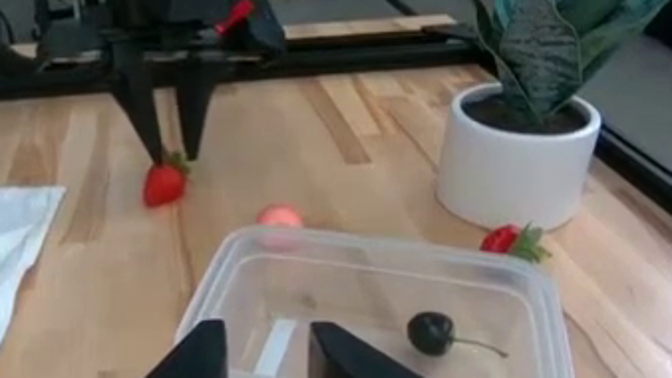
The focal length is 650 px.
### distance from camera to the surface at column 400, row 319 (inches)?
14.9 inches

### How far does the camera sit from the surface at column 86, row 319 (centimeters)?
36.9 centimeters

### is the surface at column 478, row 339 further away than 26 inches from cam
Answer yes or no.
no

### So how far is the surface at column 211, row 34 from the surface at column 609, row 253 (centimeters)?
30.6 centimeters

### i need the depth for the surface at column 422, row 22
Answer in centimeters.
87.0 centimeters

